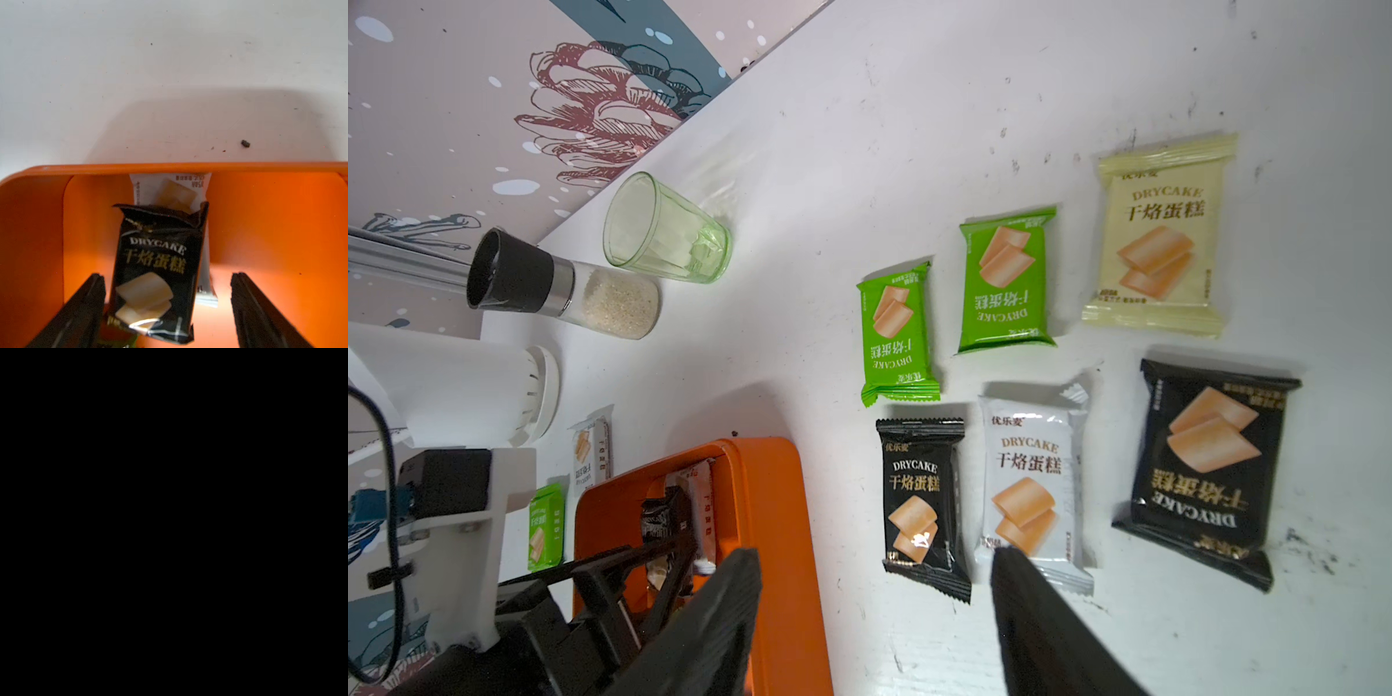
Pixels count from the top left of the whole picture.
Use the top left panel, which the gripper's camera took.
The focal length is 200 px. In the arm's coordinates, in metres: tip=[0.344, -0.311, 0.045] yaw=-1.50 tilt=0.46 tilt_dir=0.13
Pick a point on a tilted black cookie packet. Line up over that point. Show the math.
Tilted black cookie packet: at (158, 265)
Where the gripper would land: (169, 281)
Offset right in the picture: about -0.005 m
Offset up in the picture: about 0.006 m
Picture right, in the arm's axes = (cos(yaw), sin(yaw)) = (cos(-1.50), sin(-1.50)) = (0.071, -0.997)
Picture up, in the arm's axes = (-sin(yaw), cos(yaw)) = (0.997, 0.071)
Move = offset right * picture right + offset up * picture up = -0.005 * (0.071, -0.997) + 0.006 * (0.997, 0.071) = (0.006, 0.005) m
Goal = tip + move = (0.344, -0.311) + (0.006, 0.005) = (0.350, -0.306) m
Distance to move = sqrt(0.006^2 + 0.005^2) = 0.008 m
Lined up before the move (within 0.02 m)? 0.008 < 0.02, so yes
